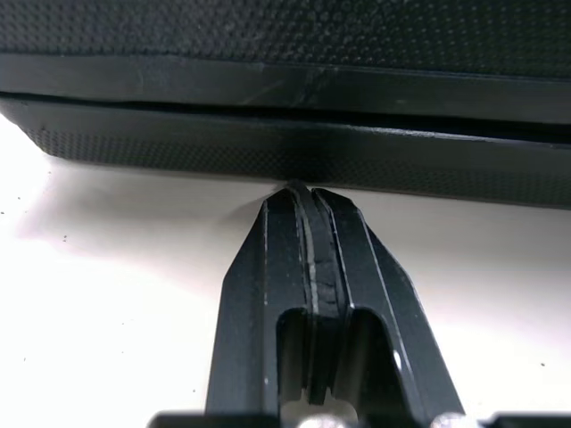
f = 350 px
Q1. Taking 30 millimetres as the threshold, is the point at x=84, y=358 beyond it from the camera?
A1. Yep.

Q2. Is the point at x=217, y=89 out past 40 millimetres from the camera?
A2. Yep.

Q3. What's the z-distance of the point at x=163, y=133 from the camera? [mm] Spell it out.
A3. Eighty-five millimetres.

